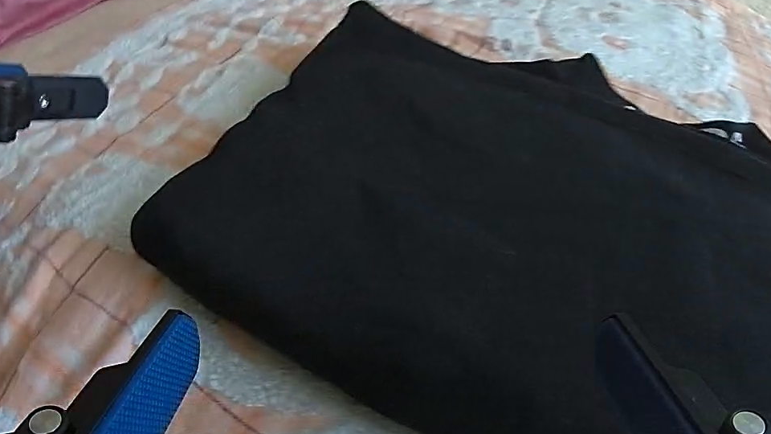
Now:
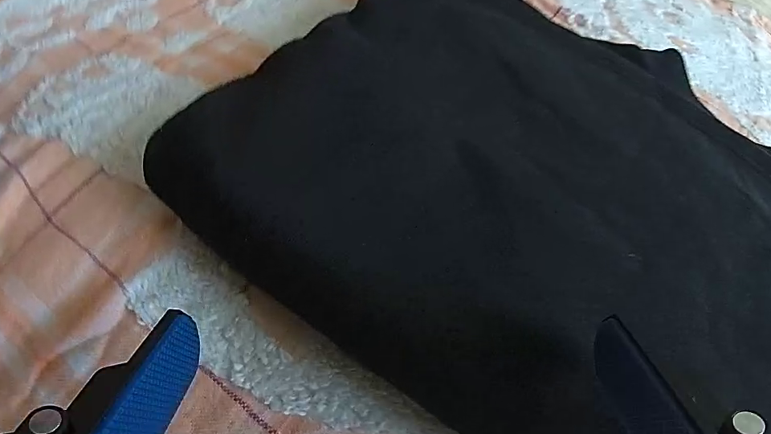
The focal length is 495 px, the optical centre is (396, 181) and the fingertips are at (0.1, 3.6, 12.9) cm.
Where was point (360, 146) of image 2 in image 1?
[284, 200]
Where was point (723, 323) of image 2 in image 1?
[616, 301]
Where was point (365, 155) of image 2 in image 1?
[289, 206]
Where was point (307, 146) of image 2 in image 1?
[244, 207]
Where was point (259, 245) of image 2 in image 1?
[213, 285]
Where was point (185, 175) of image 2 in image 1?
[159, 242]
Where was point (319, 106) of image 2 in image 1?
[253, 175]
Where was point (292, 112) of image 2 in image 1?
[233, 183]
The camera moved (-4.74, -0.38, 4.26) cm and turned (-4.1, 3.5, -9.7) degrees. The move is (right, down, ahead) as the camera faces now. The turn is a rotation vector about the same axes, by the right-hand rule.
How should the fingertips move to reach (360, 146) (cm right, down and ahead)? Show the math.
In image 1: (284, 200)
Lens distortion: small
Without the rotation = (284, 200) rotated by (4.1, -3.5, 9.7) degrees = (253, 143)
Disparity in x = 253 - 360 = -107 px
Pixels from centre = 253 - 396 = -143 px
Depth = (focal length × move right - pixels from centre × move ahead) / disparity = (495 × (-4.74) - (-143) × 4.26) / (-107) = (-2346.3 - (-609.18)) / (-107) = -1737.12 / (-107) = 16.2 cm
Right of the camera = (x - centre x) × depth / focal length = (360 - 396) × 16.2 / 495 = -1.2 cm
Down from the camera = (y - centre y) × depth / focal length = (146 - 181) × 16.2 / 495 = -1.1 cm
Offset = (right, down, depth) - fingertips = (-1.2, -1.1, 16.2) - (0.1, 3.6, 12.9) = (-1.3, -4.7, 3.3) cm
Between the fingers? no
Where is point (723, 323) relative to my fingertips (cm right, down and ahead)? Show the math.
In image 1: (616, 301)
Lens distortion: too large to triangulate
Depth ≈ 14.2 cm
Right of the camera ≈ 11.5 cm
Down from the camera ≈ 5.0 cm
Offset = (right, down, depth) - fingertips = (11.5, 5.0, 14.2) - (0.1, 3.6, 12.9) = (11.4, 1.4, 1.3) cm
Between the fingers? no
